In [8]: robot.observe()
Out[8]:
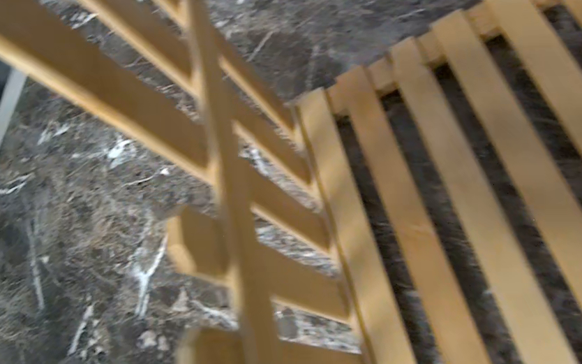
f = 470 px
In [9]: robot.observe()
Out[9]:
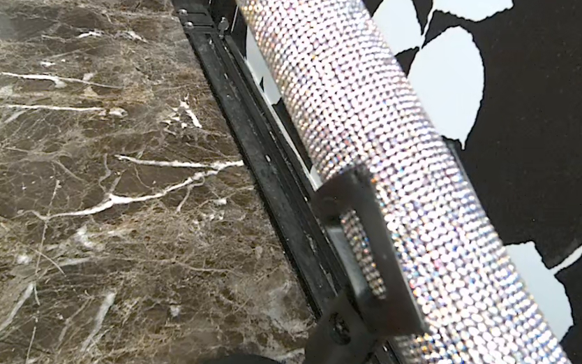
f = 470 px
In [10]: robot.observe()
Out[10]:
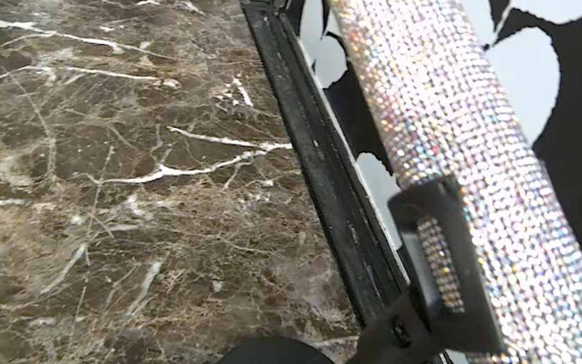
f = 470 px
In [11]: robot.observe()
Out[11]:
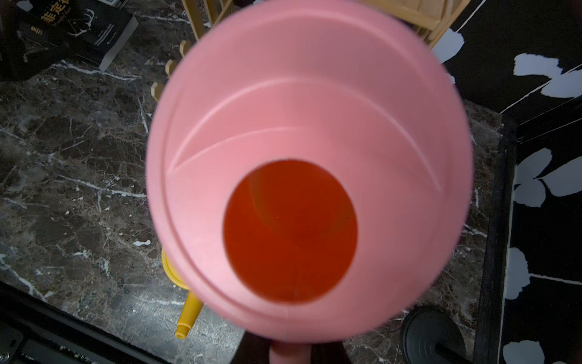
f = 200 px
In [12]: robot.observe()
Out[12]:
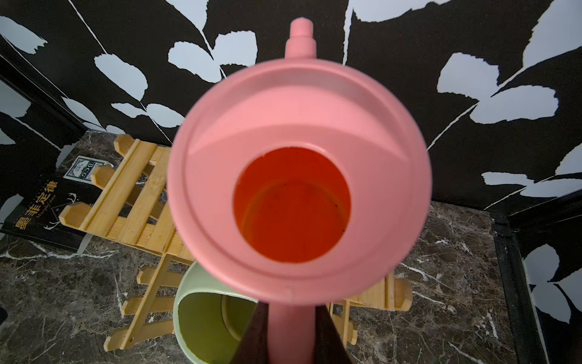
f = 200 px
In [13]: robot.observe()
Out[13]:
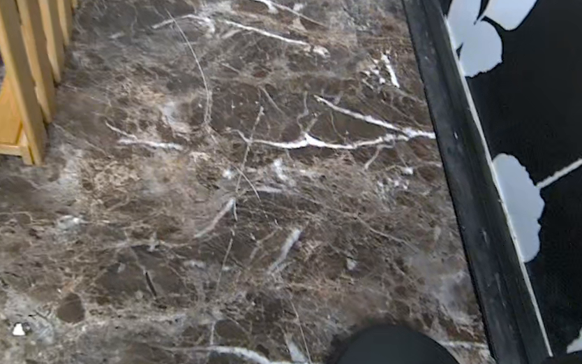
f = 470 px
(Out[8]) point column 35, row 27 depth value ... 4.5 inches.
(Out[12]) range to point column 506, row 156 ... 13.9 inches.
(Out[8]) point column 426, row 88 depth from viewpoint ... 11.1 inches.
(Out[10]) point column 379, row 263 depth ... 17.5 inches.
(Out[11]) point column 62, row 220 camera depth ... 14.8 inches.
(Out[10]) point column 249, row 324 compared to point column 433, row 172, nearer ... Point column 433, row 172.
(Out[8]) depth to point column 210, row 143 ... 7.1 inches.
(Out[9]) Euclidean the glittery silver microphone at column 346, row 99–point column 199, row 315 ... 9.3 inches.
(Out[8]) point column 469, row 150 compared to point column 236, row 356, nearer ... Point column 236, row 356.
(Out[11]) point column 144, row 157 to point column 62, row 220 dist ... 6.8 inches.
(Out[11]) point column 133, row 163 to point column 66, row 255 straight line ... 7.3 inches.
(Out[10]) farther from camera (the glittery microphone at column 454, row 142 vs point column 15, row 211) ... Point column 15, row 211.
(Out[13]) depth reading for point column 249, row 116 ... 15.5 inches.
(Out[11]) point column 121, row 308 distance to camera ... 13.8 inches.
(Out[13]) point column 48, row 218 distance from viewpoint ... 11.8 inches.
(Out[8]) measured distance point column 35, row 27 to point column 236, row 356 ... 4.0 inches.
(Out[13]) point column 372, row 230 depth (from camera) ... 14.8 inches.
